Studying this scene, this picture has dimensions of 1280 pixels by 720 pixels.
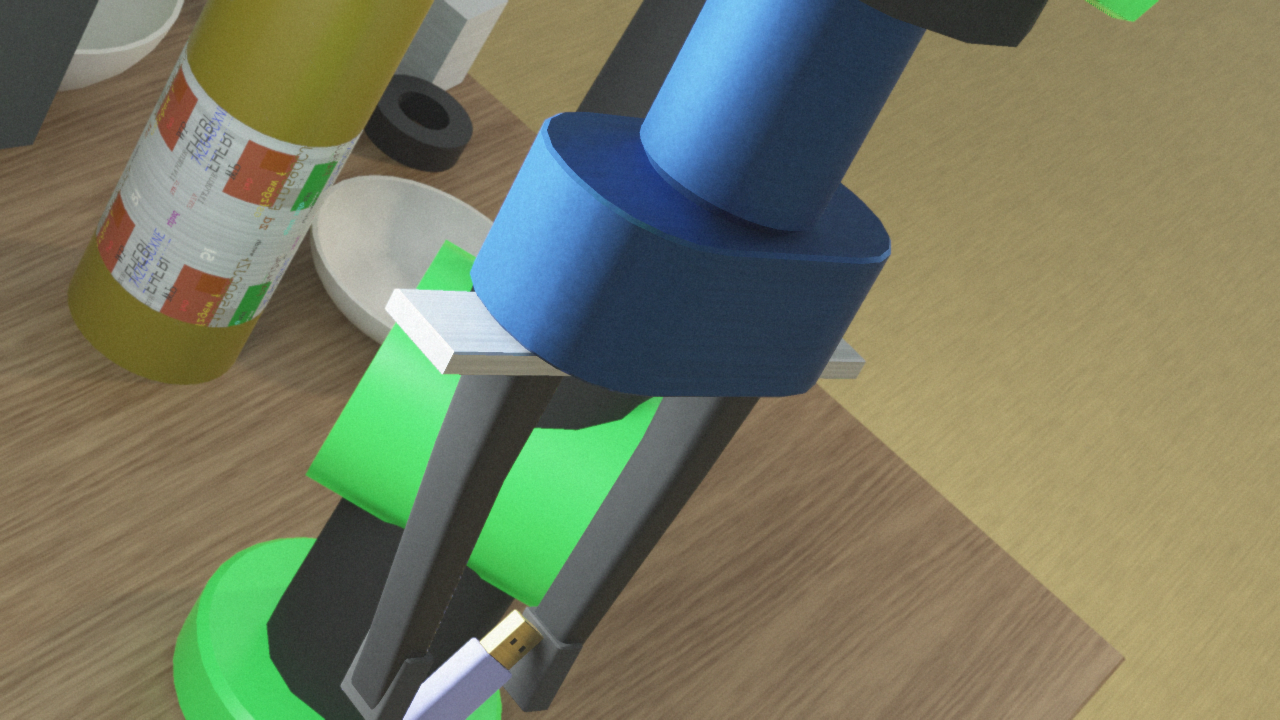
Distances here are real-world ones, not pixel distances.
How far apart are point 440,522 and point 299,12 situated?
0.573 meters

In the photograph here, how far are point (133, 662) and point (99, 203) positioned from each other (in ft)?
0.977

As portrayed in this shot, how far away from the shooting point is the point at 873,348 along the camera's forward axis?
9.132 ft

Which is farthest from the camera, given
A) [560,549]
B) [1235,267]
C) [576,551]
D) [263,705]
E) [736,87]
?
[1235,267]

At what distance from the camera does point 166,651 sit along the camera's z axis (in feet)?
3.706

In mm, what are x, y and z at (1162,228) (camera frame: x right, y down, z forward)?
(657, -165, 3312)

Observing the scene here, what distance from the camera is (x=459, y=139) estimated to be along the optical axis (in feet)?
4.873

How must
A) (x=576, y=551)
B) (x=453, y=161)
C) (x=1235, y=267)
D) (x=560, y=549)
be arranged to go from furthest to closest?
1. (x=1235, y=267)
2. (x=453, y=161)
3. (x=560, y=549)
4. (x=576, y=551)

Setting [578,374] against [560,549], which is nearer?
[578,374]

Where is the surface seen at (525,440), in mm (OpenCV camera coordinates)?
(-25, 18, 581)

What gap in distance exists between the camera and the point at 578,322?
0.551 m

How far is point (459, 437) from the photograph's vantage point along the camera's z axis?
22.84 inches

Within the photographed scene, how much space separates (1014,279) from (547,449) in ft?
6.869

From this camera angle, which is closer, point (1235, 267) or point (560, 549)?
point (560, 549)

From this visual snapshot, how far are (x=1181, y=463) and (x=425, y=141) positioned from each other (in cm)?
164.0

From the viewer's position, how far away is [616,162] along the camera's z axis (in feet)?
1.845

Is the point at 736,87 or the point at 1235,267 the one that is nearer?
the point at 736,87

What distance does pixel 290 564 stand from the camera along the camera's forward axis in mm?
1152

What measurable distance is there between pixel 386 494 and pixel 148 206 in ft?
0.834

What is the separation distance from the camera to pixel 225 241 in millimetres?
1196

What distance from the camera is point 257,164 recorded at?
1169 mm

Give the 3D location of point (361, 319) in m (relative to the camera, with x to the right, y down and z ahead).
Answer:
(-0.139, -0.020, 1.313)

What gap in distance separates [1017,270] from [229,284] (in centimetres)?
194.4
